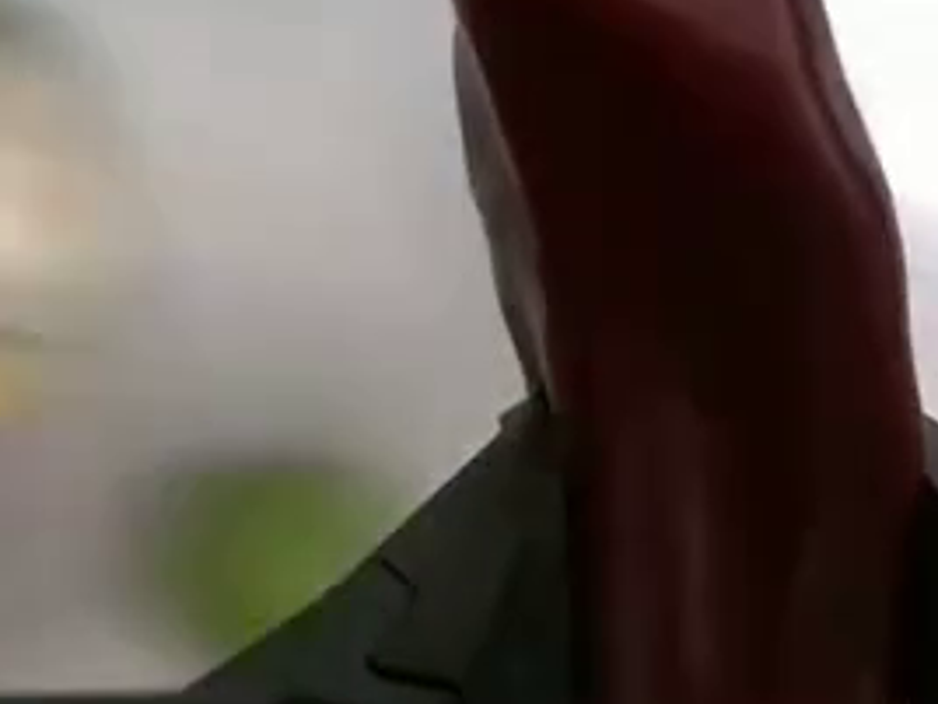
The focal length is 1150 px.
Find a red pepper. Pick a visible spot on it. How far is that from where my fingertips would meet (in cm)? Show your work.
Where the fingertips would meet: at (722, 464), depth ≈ 10.9 cm
Red pepper: at (708, 292), depth ≈ 8.4 cm
Ahead = object depth - fingertip depth = 8.4 - 10.9 = -2.5 cm
Right of the fingertips ≈ -0.3 cm
Down from the fingertips ≈ -1.7 cm
Straight-line distance = √(ahead² + right² + down²) = √((-2.5)² + (-0.3)² + (-1.7)²) = 3.0 cm
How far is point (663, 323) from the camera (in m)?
0.085
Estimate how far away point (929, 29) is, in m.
0.219
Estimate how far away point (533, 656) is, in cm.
8.0
